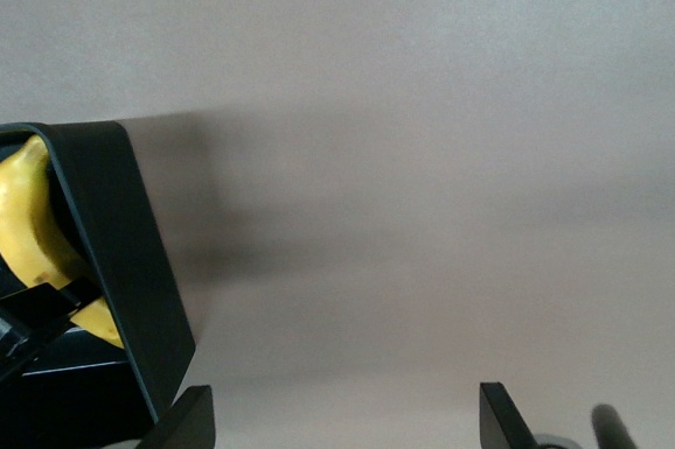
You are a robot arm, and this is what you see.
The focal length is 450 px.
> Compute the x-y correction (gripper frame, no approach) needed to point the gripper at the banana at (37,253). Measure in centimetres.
22.0 centimetres to the left, 2.5 centimetres up
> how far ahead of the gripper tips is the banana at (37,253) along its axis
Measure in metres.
about 0.149 metres
